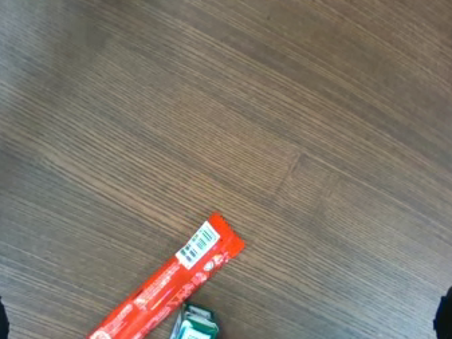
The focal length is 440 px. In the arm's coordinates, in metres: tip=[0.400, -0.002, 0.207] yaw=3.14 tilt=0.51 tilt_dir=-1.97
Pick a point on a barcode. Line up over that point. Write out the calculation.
Barcode: pixel (205, 236)
Going straight down, the gripper lands at: (155, 208)
Error right in the image ≈ 0.036 m
Error up in the image ≈ -0.020 m
Image right, in the arm's axes = (cos(yaw), sin(yaw)) = (cos(3.14), sin(3.14)) = (-1.000, 0.002)
Image up, in the arm's axes = (-sin(yaw), cos(yaw)) = (-0.002, -1.000)
Move = error right · image right + error up · image up = 0.036 · (-1.000, 0.002) + (-0.020) · (-0.002, -1.000) = (-0.036, 0.020) m
New position = tip + move = (0.400, -0.002) + (-0.036, 0.020) = (0.364, 0.018) m
Length of the move = √((-0.036)² + 0.020²) = 0.041 m
Lined up before the move (within 0.02 m)? 0.041 ≥ 0.02, so no
